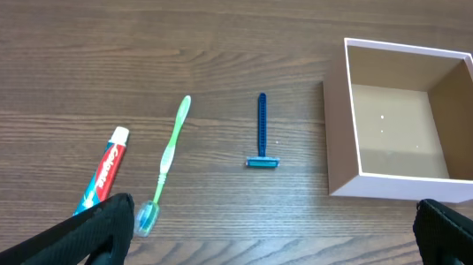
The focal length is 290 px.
- After swapping the positions of the green toothbrush at pixel (167, 159) and the blue razor at pixel (262, 133) in an editor, which side of the blue razor at pixel (262, 133) is the green toothbrush at pixel (167, 159) on, right or left?
- right
- Pushing a blind up over this picture from the bottom, which disappears first: the toothpaste tube at pixel (102, 178) or the blue razor at pixel (262, 133)?
- the toothpaste tube
- Is a leftward move in the image the correct choice for getting from the blue razor at pixel (262, 133) to the green toothbrush at pixel (167, 159)?
- yes
- If someone looks at a mirrored copy of this photo, which side, left or right, should they search for the toothpaste tube at pixel (102, 178)?
- right
- Suppose I mirror this picture across its vertical axis. Would the toothpaste tube at pixel (102, 178) then appear on the left or right?
- right
